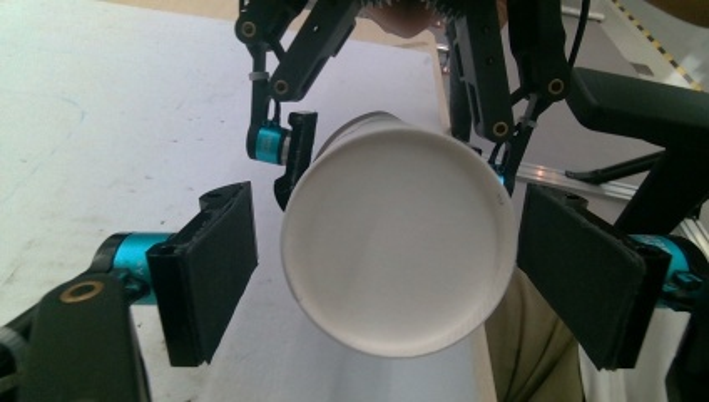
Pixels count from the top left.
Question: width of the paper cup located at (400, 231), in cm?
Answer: ~5.2 centimetres

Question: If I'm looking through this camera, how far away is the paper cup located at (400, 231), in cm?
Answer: ~8.1 centimetres

